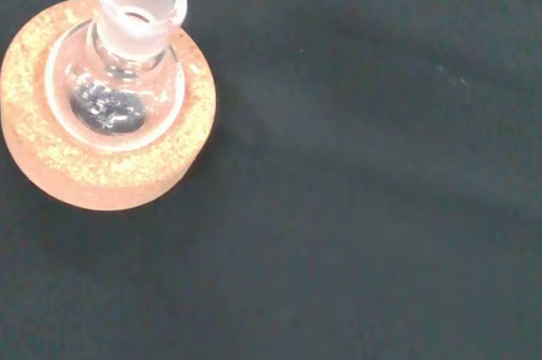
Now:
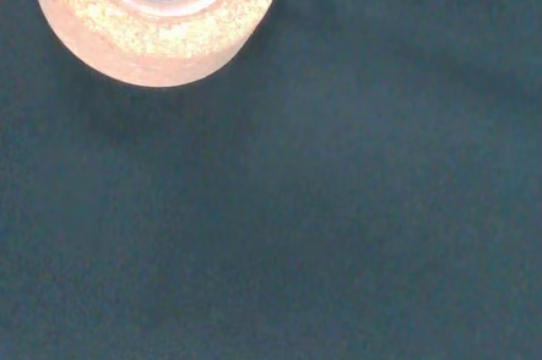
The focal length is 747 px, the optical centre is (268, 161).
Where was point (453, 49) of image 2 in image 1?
[374, 162]
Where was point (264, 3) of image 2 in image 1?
[202, 135]
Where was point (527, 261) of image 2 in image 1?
[452, 348]
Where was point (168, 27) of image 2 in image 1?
[119, 161]
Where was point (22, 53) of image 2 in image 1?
out of view
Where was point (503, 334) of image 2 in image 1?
out of view
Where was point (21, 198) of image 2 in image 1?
out of view
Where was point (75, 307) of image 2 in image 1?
out of view
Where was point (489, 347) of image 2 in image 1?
out of view
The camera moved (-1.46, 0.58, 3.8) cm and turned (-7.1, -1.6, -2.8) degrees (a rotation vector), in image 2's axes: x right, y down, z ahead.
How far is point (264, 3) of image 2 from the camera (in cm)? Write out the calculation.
Match in image 1: (202, 135)
Lens distortion: small
Without the rotation = (202, 135) rotated by (7.1, 1.6, 2.8) degrees = (226, 39)
Shift in x = 226 - 264 = -38 px
Pixels from centre = 226 - 268 = -42 px
Depth = (focal length · move right - pixels from centre · move ahead) / shift = (747 · (-1.46) - (-42) · 3.8) / (-38) = (-1090.62 - (-159.6)) / (-38) = -931.02 / (-38) = 24.5 cm
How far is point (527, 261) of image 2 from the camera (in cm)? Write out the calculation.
Match in image 1: (452, 348)
Lens distortion: small
Without the rotation = (452, 348) rotated by (7.1, 1.6, 2.8) degrees = (463, 262)
Shift in x = 463 - 527 = -64 px
Pixels from centre = 463 - 268 = 195 px
Depth = (focal length · move right - pixels from centre · move ahead) / shift = (747 · (-1.46) - 195 · 3.8) / (-64) = (-1090.62 - 741) / (-64) = -1831.62 / (-64) = 28.6 cm
